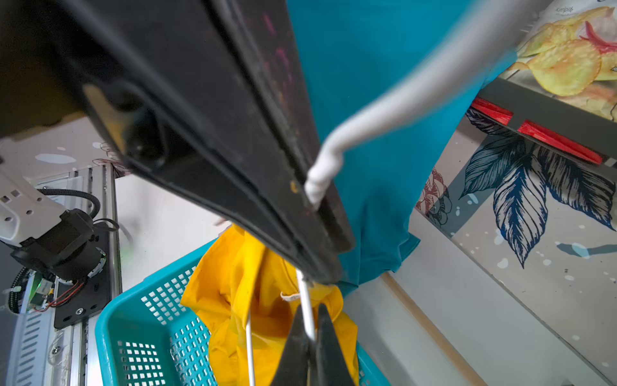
<question>which of the point at x=522, y=65 and the point at x=65, y=305 does the camera see from farther away</question>
<answer>The point at x=65, y=305.</answer>
<question>Does the point at x=96, y=308 lie beyond 200 mm of the camera? Return a boolean.</question>
<answer>True</answer>
<question>the point at x=150, y=162 or the point at x=518, y=70 nearer to camera</question>
<answer>The point at x=150, y=162.</answer>
<question>Distance between the point at x=398, y=308 and the point at x=518, y=70 please</question>
<answer>428 mm.</answer>
<question>Need depth of the point at x=433, y=289 from the camera.</question>
<answer>483 mm.</answer>
<question>Quick one: depth of the point at x=398, y=308?</question>
<answer>447 mm.</answer>
